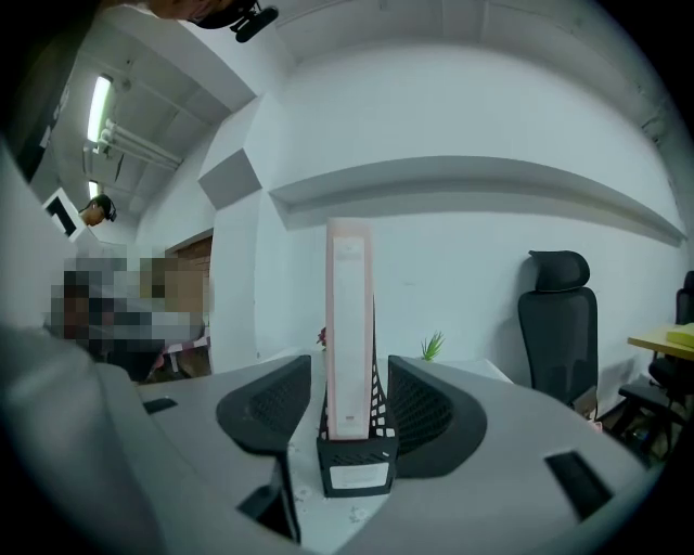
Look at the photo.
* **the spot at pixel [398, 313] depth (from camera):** 24.6 in.
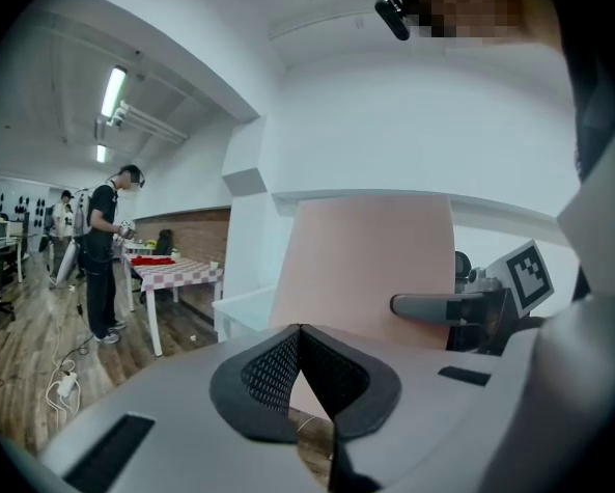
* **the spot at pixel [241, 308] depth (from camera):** 27.2 in.
